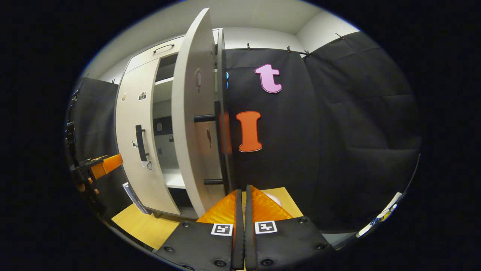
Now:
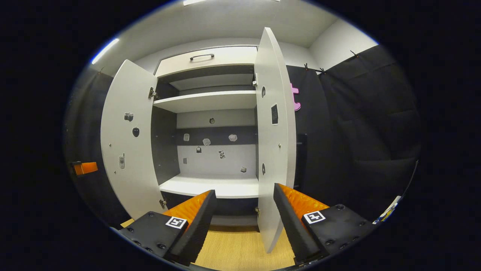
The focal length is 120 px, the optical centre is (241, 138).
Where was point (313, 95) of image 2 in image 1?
[296, 76]
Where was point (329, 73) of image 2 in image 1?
[315, 55]
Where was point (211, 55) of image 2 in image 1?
[171, 45]
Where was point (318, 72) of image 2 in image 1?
[302, 54]
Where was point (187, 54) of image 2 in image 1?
[152, 48]
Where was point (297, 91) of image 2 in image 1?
[277, 72]
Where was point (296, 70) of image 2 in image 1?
[278, 52]
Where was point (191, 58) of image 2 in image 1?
[155, 50]
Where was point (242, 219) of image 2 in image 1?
hidden
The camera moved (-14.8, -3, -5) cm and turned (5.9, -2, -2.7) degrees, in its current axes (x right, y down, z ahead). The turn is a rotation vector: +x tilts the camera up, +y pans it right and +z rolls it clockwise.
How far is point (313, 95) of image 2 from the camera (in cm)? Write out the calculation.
Same point in image 1: (296, 76)
Lens distortion: too large to triangulate
Depth ≈ 90.8 cm
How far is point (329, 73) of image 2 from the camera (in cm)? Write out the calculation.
Same point in image 1: (315, 55)
Lens distortion: too large to triangulate
Depth ≈ 80.1 cm
